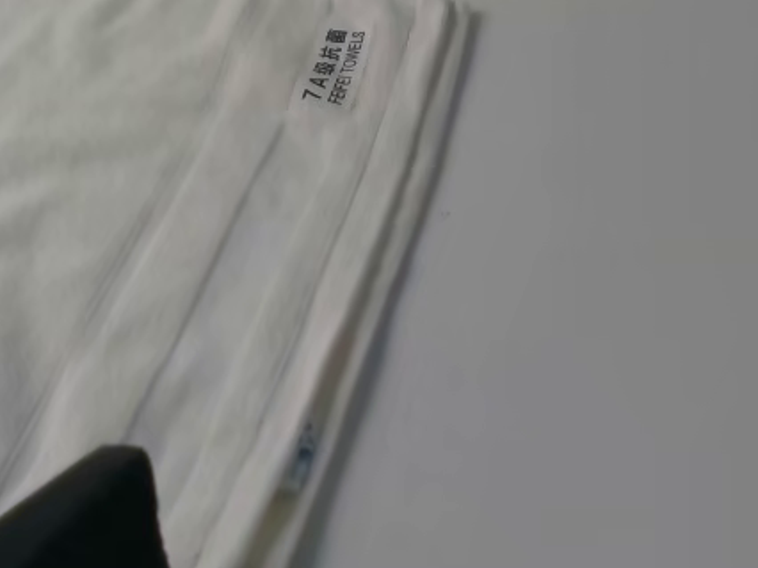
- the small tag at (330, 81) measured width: 3.0 centimeters
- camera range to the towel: 51.9 centimeters
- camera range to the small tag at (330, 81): 55.2 centimeters
